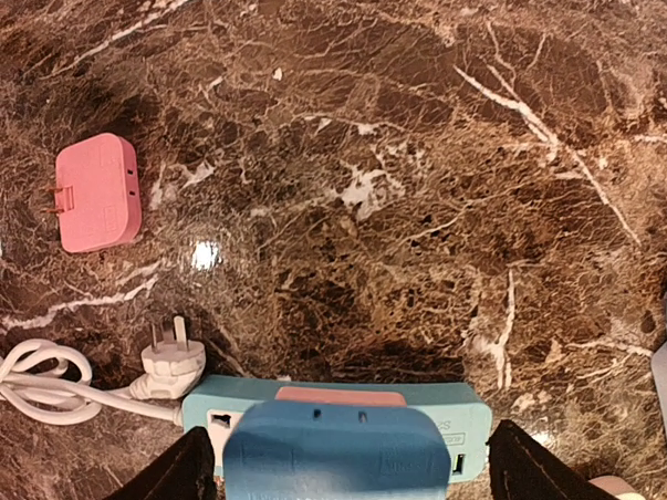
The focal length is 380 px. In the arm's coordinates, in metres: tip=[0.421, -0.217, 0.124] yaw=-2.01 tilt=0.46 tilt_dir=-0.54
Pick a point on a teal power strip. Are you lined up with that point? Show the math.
Teal power strip: at (215, 406)
Spot straight below the gripper: (352, 440)
Offset right in the image ≈ -0.064 m
Offset up in the image ≈ -0.020 m, after correcting for the viewing angle (in raw pixels, the point is above the landing spot)
Image right, in the arm's axes = (cos(yaw), sin(yaw)) = (cos(-2.01), sin(-2.01)) = (-0.425, -0.905)
Image up, in the arm's axes = (-sin(yaw), cos(yaw)) = (0.905, -0.425)
Move = offset right × image right + offset up × image up = -0.064 × (-0.425, -0.905) + (-0.020) × (0.905, -0.425) = (0.009, 0.066) m
Goal = tip + move = (0.421, -0.217) + (0.009, 0.066) = (0.430, -0.151) m
Distance to move = √(0.009² + 0.066²) = 0.067 m
Lined up (within 0.02 m)? 0.067 ≥ 0.02, so no
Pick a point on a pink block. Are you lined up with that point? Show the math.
Pink block: at (96, 196)
Spot straight below the gripper: (352, 440)
Offset right in the image ≈ -0.138 m
Offset up in the image ≈ 0.089 m
Image right, in the arm's axes = (cos(yaw), sin(yaw)) = (cos(-2.01), sin(-2.01)) = (-0.425, -0.905)
Image up, in the arm's axes = (-sin(yaw), cos(yaw)) = (0.905, -0.425)
Move = offset right × image right + offset up × image up = -0.138 × (-0.425, -0.905) + 0.089 × (0.905, -0.425) = (0.139, 0.087) m
Goal = tip + move = (0.421, -0.217) + (0.139, 0.087) = (0.560, -0.130) m
Distance to move = √(0.139² + 0.087²) = 0.164 m
Lined up (within 0.02 m)? 0.164 ≥ 0.02, so no
